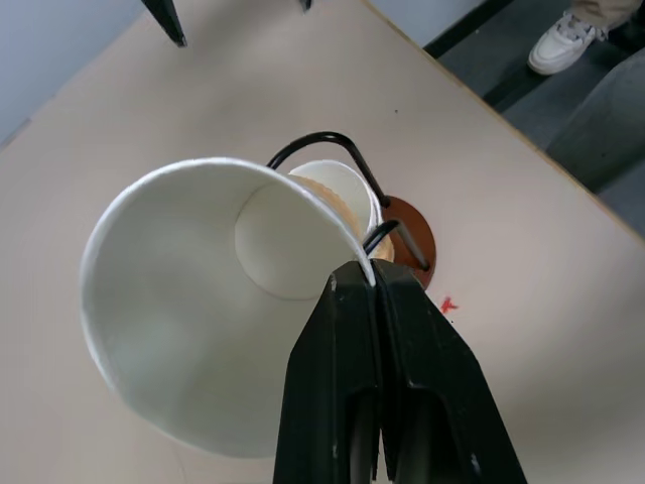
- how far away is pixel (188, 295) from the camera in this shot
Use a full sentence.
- From where the picture was taken, pixel (188, 295) is about 124 millimetres away.
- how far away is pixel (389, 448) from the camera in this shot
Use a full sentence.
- From where the picture was taken, pixel (389, 448) is about 69 millimetres away.
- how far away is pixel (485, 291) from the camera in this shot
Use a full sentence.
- From where the picture was taken, pixel (485, 291) is about 300 millimetres away.
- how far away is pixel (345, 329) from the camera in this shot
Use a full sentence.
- From where the picture was taken, pixel (345, 329) is about 67 millimetres away.
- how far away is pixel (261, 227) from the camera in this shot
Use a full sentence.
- From where the picture was taken, pixel (261, 227) is about 151 millimetres away.
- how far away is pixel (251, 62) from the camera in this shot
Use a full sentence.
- From where the picture was taken, pixel (251, 62) is about 456 millimetres away.
